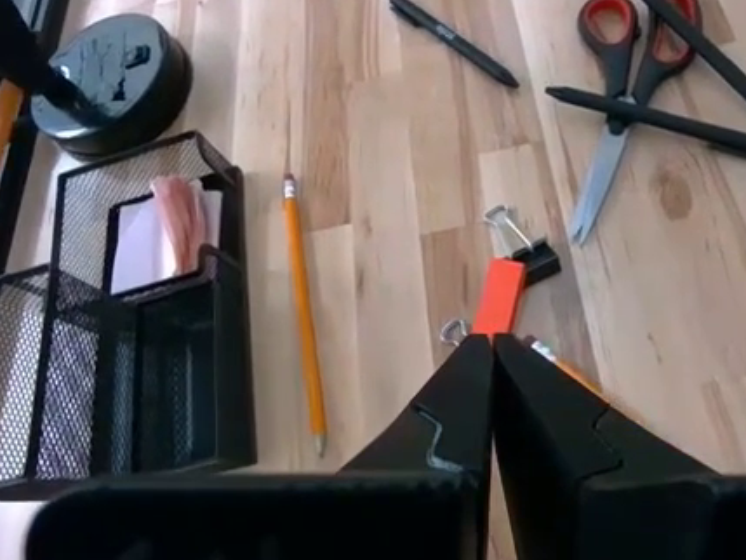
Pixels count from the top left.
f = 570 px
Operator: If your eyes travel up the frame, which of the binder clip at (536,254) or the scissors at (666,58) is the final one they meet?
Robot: the scissors
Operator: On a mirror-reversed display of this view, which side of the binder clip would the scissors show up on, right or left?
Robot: left
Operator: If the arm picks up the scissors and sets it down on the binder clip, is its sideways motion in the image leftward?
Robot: yes
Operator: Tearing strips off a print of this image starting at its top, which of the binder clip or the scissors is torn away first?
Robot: the scissors
